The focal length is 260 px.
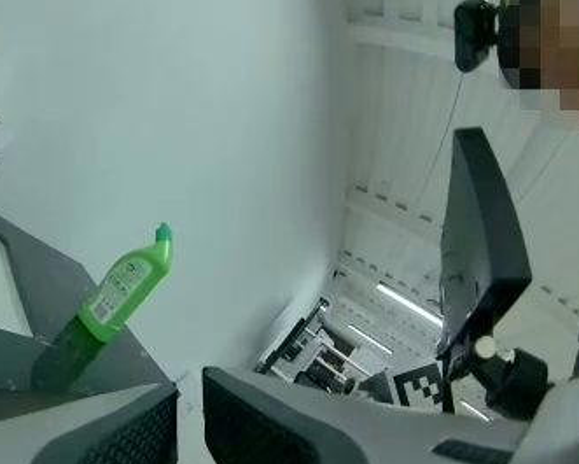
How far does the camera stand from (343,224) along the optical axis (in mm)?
3584

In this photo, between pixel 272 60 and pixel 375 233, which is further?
pixel 375 233

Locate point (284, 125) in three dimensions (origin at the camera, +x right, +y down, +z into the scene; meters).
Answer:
(-0.007, -0.521, 1.291)

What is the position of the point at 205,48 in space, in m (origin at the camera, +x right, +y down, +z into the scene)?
(-0.215, -0.574, 0.703)

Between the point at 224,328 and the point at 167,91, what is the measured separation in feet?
5.207

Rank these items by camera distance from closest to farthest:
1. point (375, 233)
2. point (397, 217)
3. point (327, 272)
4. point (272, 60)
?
point (272, 60)
point (397, 217)
point (375, 233)
point (327, 272)

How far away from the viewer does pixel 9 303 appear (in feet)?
0.696

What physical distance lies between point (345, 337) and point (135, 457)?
6.273m

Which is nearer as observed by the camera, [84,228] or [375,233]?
[84,228]

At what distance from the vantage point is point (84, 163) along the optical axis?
0.514 m

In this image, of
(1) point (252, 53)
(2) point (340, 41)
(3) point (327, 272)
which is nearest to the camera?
(1) point (252, 53)

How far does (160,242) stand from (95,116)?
15.62 inches

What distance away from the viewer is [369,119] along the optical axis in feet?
7.165

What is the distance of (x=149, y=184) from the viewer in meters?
0.732

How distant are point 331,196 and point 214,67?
6.106 ft

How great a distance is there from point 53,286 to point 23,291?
0.344 feet

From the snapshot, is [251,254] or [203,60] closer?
[203,60]

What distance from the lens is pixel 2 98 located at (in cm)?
28.6

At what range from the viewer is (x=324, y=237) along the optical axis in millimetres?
2990

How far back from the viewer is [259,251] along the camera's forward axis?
1.680 metres

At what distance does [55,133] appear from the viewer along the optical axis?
41.8 centimetres

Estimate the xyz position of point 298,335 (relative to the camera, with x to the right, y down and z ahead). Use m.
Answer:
(0.122, 1.005, 2.581)

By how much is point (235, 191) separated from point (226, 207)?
0.081m
